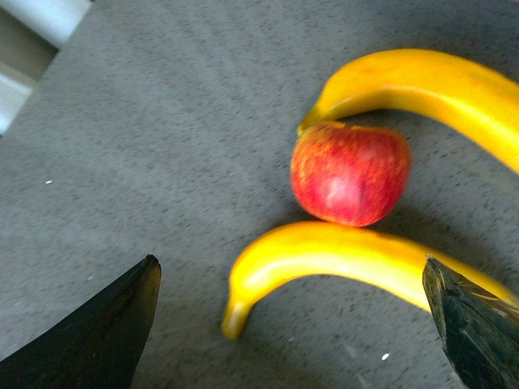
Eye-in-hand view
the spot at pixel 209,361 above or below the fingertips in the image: below
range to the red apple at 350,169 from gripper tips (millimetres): 99
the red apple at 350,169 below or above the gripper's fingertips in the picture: above
